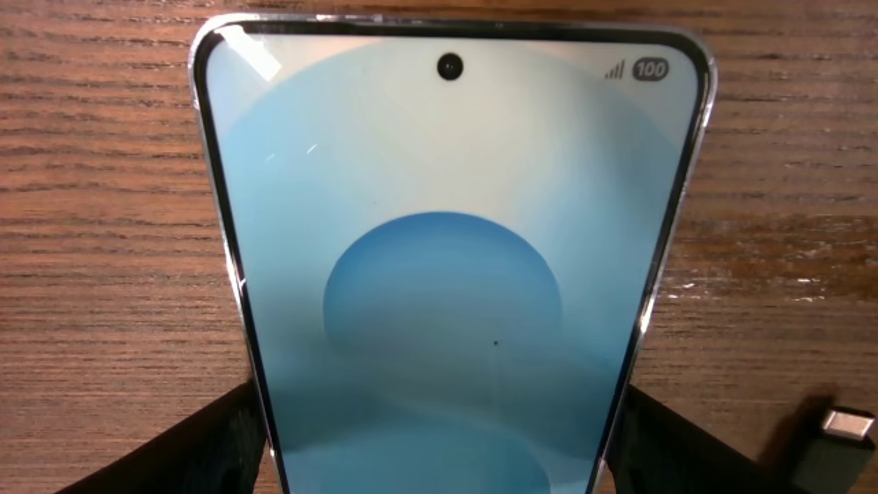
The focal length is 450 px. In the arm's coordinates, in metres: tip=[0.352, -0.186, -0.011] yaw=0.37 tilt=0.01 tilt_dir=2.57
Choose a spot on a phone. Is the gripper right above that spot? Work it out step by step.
Phone: pixel (453, 158)
Going straight down, the gripper lands at: (435, 405)
Offset right in the image ≈ 0.002 m
Offset up in the image ≈ 0.056 m
Image right, in the arm's axes = (cos(yaw), sin(yaw)) = (cos(0.37), sin(0.37)) = (0.932, 0.362)
Image up, in the arm's axes = (-sin(yaw), cos(yaw)) = (-0.362, 0.932)
Move = offset right × image right + offset up × image up = 0.002 × (0.932, 0.362) + 0.056 × (-0.362, 0.932) = (-0.018, 0.053) m
Goal = tip + move = (0.352, -0.186) + (-0.018, 0.053) = (0.334, -0.133) m
Distance to move = √((-0.018)² + 0.053²) = 0.056 m
Lined up (within 0.02 m)? 0.056 ≥ 0.02, so no
